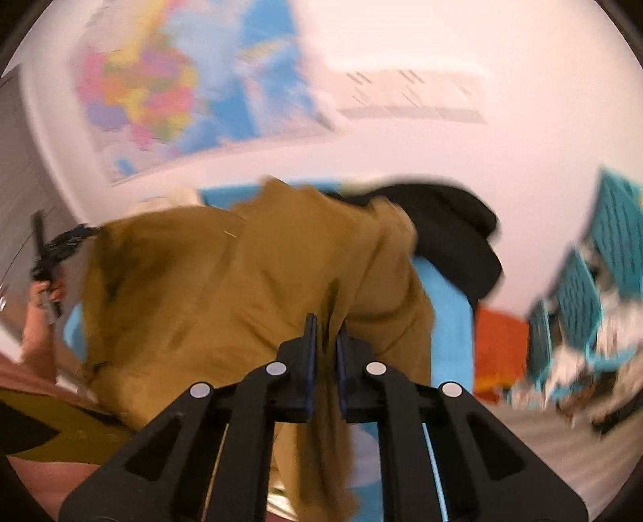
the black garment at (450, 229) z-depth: 33.0 centimeters
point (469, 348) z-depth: 22.3 centimeters
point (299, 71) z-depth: 31.7 centimeters
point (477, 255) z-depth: 31.6 centimeters
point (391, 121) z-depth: 34.1 centimeters
